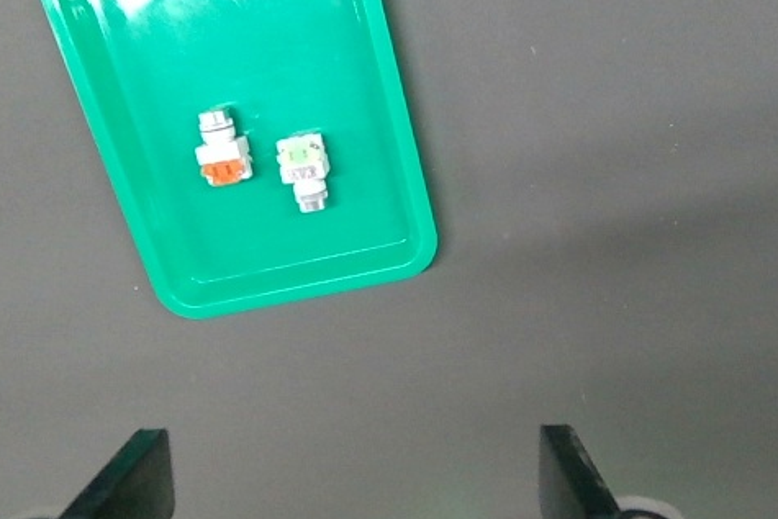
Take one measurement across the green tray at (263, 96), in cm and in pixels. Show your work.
True span ≈ 26.4 cm
Endpoints: (96, 138), (395, 63)
Span in the image = √((395 − 96)² + (138 − 63)²) = 308 px
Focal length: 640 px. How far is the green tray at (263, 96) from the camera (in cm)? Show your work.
Distance = focal length × true span ÷ span in the image = 640 × 26.4 ÷ 308 = 54.9 cm
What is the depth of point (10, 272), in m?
0.622
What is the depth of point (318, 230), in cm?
58.3
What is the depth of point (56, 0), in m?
0.506
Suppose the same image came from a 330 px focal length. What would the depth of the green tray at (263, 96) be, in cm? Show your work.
Distance = focal length × true span ÷ span in the image = 330 × 26.4 ÷ 308 = 28.3 cm
